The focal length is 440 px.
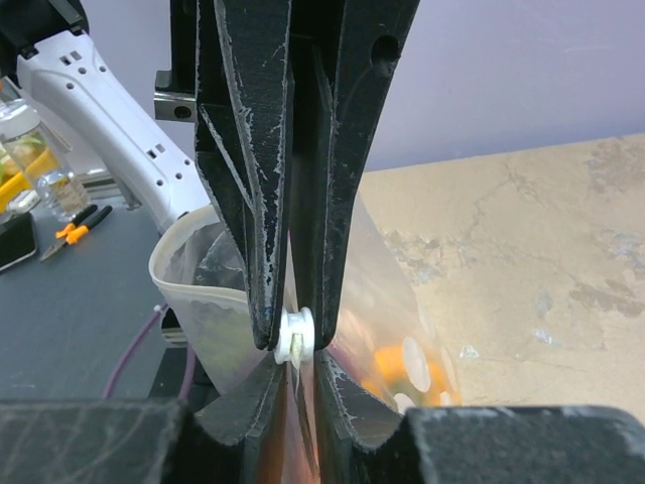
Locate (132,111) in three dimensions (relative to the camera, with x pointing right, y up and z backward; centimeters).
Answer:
(-17.3, 11.8, -38.9)

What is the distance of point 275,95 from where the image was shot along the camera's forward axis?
106 mm

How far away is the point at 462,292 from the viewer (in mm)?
467

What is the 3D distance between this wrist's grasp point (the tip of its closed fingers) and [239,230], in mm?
46

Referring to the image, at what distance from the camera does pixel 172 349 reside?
47.5 cm

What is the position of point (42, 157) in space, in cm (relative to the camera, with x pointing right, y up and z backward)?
(-46.0, 13.8, -69.5)

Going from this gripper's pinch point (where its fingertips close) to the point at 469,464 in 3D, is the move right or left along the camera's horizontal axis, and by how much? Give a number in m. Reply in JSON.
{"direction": "right", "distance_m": 0.021}

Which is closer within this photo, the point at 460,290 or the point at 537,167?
the point at 460,290

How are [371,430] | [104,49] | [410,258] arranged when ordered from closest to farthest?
1. [371,430]
2. [410,258]
3. [104,49]

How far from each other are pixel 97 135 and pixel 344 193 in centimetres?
34.6

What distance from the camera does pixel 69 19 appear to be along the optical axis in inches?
14.76

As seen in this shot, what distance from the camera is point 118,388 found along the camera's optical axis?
45.2 cm

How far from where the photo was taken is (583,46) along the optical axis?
57.0 cm

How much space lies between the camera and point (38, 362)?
50.5 cm

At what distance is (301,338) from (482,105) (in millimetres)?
600

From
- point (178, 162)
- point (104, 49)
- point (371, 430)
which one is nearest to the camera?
point (371, 430)

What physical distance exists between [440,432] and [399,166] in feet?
2.244

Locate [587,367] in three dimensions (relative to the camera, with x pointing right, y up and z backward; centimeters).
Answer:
(22.6, -10.7, -37.9)

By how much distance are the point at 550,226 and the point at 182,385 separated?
444mm

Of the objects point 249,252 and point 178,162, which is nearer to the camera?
point 249,252

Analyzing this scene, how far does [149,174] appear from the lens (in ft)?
1.262

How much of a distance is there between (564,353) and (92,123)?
1.520 ft

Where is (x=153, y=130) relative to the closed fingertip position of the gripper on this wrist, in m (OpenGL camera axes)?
(-0.147, 0.140, -0.251)

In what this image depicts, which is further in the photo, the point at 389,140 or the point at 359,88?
the point at 389,140

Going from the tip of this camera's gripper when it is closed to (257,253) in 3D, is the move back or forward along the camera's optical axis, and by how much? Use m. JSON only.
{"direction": "back", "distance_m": 0.028}

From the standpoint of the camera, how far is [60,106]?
376mm

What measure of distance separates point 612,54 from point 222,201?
0.628 meters
